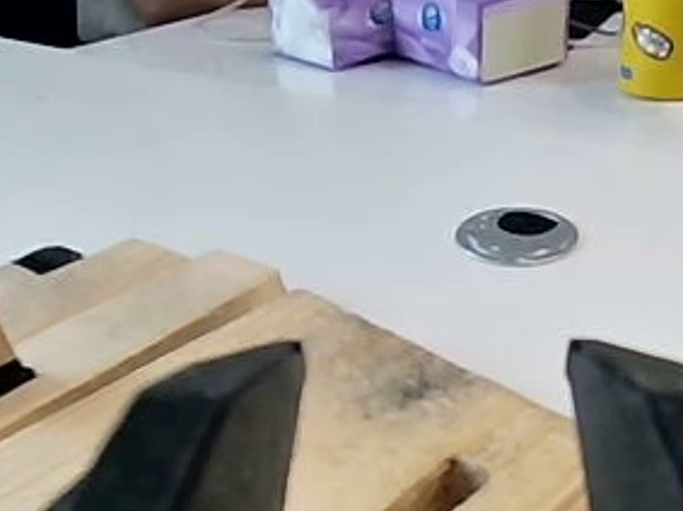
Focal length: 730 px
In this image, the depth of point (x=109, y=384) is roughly 24.2 centimeters.
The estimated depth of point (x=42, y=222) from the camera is 40.7 centimeters.
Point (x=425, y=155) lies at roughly 45.3 centimeters from the camera.
